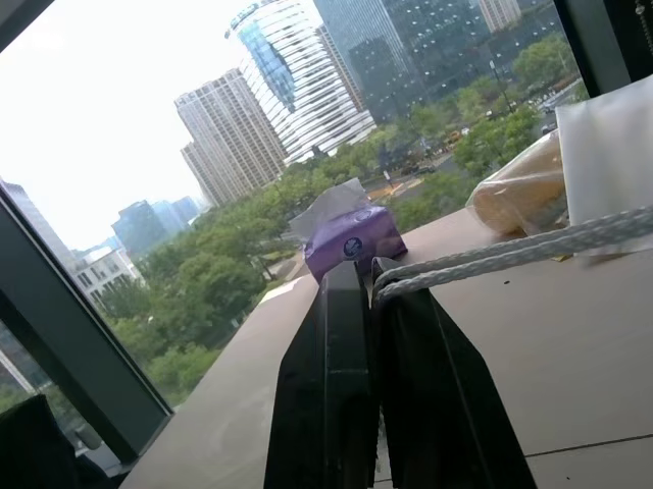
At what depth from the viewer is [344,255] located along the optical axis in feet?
1.77

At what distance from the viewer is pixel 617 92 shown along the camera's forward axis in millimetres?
382

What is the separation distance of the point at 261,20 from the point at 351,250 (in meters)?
0.61

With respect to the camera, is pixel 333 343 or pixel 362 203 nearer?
pixel 333 343

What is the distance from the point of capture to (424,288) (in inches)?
2.90

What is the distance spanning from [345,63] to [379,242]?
1.716 feet

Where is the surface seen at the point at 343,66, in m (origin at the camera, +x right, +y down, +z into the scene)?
(0.035, -0.401, 0.876)

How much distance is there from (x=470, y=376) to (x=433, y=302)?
14mm

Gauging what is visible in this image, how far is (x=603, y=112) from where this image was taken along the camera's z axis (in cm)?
36.6

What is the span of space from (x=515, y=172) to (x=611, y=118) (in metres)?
0.09

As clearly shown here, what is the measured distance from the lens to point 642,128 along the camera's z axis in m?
0.33

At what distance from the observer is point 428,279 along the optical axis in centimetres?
7.4

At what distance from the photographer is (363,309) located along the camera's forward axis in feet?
0.23

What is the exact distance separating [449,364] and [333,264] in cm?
48.0

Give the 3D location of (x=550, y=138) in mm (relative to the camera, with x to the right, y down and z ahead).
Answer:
(231, -115, 412)

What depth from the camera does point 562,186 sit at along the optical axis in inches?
14.43

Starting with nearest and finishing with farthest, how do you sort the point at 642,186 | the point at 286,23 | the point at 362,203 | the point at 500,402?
the point at 500,402 → the point at 642,186 → the point at 362,203 → the point at 286,23

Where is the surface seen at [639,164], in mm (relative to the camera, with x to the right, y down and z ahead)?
(245, -66, 310)

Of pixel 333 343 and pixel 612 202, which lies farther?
pixel 612 202

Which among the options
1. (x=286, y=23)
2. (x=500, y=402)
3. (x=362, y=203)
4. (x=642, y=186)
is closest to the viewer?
(x=500, y=402)

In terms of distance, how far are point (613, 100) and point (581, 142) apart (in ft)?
0.21

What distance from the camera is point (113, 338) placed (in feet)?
4.49

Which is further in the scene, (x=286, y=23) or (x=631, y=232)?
(x=286, y=23)
